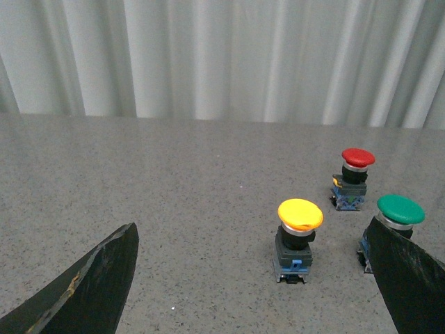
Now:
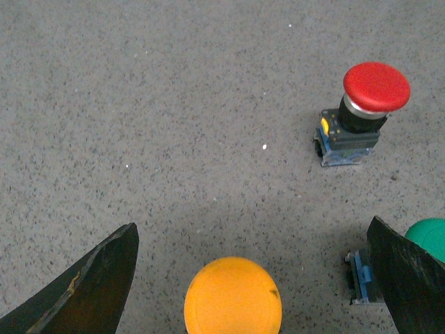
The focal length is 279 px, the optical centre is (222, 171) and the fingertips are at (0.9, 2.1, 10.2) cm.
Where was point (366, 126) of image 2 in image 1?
[357, 178]
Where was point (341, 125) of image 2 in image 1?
[344, 180]
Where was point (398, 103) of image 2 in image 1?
[370, 161]
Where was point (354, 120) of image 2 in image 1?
[350, 174]
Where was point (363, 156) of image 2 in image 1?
[361, 204]
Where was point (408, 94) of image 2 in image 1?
[374, 158]
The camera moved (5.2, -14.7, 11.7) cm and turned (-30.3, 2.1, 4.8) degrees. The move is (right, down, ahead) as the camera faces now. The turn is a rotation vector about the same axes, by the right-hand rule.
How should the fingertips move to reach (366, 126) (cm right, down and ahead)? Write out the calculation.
Same point in image 1: (357, 178)
Lens distortion: small
With the camera's turn undone = (357, 178) rotated by (30.3, -2.1, -4.8) degrees = (357, 5)
Disparity in y = 5 - 126 = -121 px
Pixels from centre = 5 - 171 = -166 px
Depth = (focal length * move down - pixels from centre * move ahead) / disparity = (279 * (-14.7) - (-166) * 11.7) / (-121) = (-4101.3 - (-1942.2)) / (-121) = -2159.1 / (-121) = 17.8 cm
Right of the camera = (x - centre x) * depth / focal length = (366 - 222) * 17.8 / 279 = 9.2 cm
Down from the camera = (y - centre y) * depth / focal length = (126 - 171) * 17.8 / 279 = -2.9 cm
Offset = (right, down, depth) - fingertips = (9.2, -2.9, 17.8) - (0.9, 2.1, 10.2) = (8.3, -5.0, 7.6) cm
Would the fingertips close on that exact spot? no
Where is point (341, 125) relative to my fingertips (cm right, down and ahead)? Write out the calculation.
Same point in image 1: (344, 180)
Lens distortion: small
With the camera's turn undone = (344, 180) rotated by (30.3, -2.1, -4.8) degrees = (342, 9)
Disparity in y = 9 - 125 = -116 px
Pixels from centre = 9 - 171 = -162 px
Depth = (focal length * move down - pixels from centre * move ahead) / disparity = (279 * (-14.7) - (-162) * 11.7) / (-116) = (-4101.3 - (-1895.4)) / (-116) = -2205.9 / (-116) = 19.0 cm
Right of the camera = (x - centre x) * depth / focal length = (341 - 222) * 19.0 / 279 = 8.1 cm
Down from the camera = (y - centre y) * depth / focal length = (125 - 171) * 19.0 / 279 = -3.1 cm
Offset = (right, down, depth) - fingertips = (8.1, -3.1, 19.0) - (0.9, 2.1, 10.2) = (7.2, -5.2, 8.8) cm
Would the fingertips close on that exact spot? no
